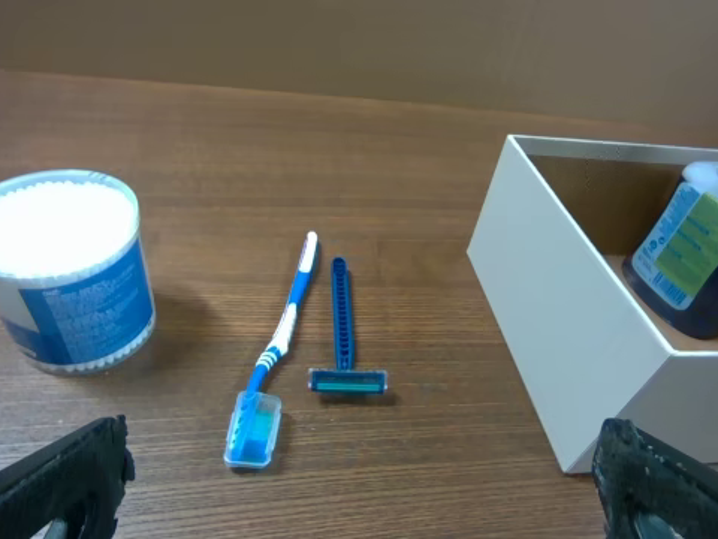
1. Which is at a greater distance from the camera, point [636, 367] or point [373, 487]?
Point [373, 487]
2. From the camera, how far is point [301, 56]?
Around 55.9 cm
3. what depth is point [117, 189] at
Around 26.3 cm
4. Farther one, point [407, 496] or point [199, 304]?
Point [199, 304]
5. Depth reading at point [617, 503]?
Around 8.6 cm
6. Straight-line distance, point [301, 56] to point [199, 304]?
Around 36.4 cm
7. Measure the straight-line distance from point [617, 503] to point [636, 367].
Around 13.8 cm
